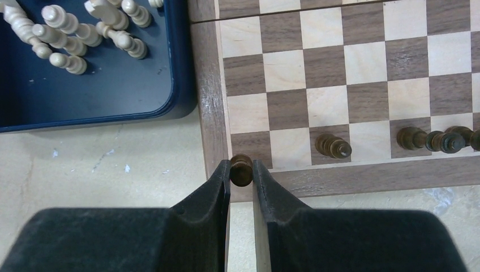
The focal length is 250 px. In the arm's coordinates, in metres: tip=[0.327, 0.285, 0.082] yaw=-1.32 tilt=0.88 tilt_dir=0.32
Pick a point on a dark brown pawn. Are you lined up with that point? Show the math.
Dark brown pawn: at (242, 164)
Where the gripper would land if lowered straight down: (241, 165)
Gap right in the picture: about 0.002 m
Gap up in the picture: about 0.003 m
Picture right, in the arm's axes = (cos(yaw), sin(yaw)) = (cos(-1.32), sin(-1.32)) = (0.248, -0.969)
Picture up, in the arm's axes = (-sin(yaw), cos(yaw)) = (0.969, 0.248)
Move = gap right * picture right + gap up * picture up = 0.002 * (0.248, -0.969) + 0.003 * (0.969, 0.248) = (0.003, -0.001) m
New position = tip + move = (0.327, 0.285) + (0.003, -0.001) = (0.330, 0.284) m
Length of the move = sqrt(0.003^2 + (-0.001)^2) = 0.003 m
Lined up (within 0.02 m)? 0.003 < 0.02, so yes
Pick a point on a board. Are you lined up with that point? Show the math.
Board: at (354, 72)
Where the gripper would land if lowered straight down: (241, 165)
Gap right in the picture: about 0.081 m
Gap up in the picture: about 0.066 m
Picture right, in the arm's axes = (cos(yaw), sin(yaw)) = (cos(-1.32), sin(-1.32)) = (0.248, -0.969)
Picture up, in the arm's axes = (-sin(yaw), cos(yaw)) = (0.969, 0.248)
Move = gap right * picture right + gap up * picture up = 0.081 * (0.248, -0.969) + 0.066 * (0.969, 0.248) = (0.084, -0.062) m
New position = tip + move = (0.327, 0.285) + (0.084, -0.062) = (0.411, 0.223) m
Length of the move = sqrt(0.084^2 + (-0.062)^2) = 0.104 m
Lined up (within 0.02 m)? 0.104 >= 0.02, so no
